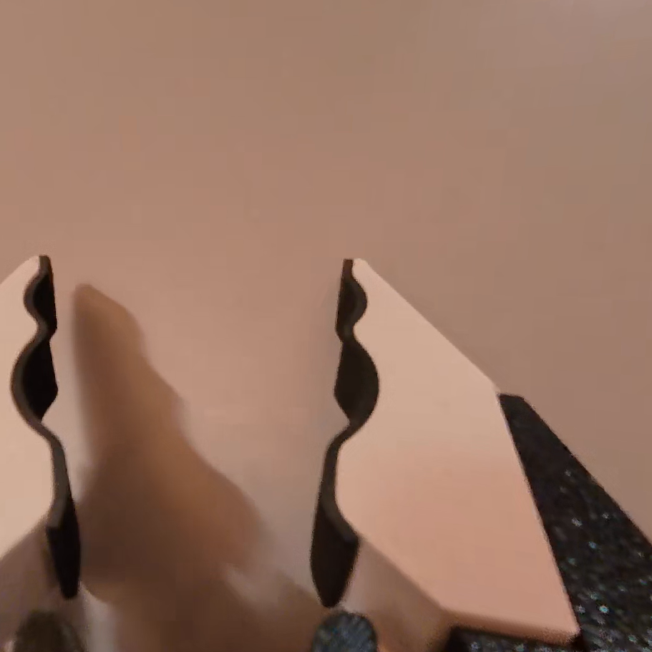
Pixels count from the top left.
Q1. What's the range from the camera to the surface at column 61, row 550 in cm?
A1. 6.6 cm

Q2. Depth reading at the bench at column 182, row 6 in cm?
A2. 18.3 cm

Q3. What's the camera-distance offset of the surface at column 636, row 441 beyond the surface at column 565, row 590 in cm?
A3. 8.3 cm

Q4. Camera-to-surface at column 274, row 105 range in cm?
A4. 17.4 cm

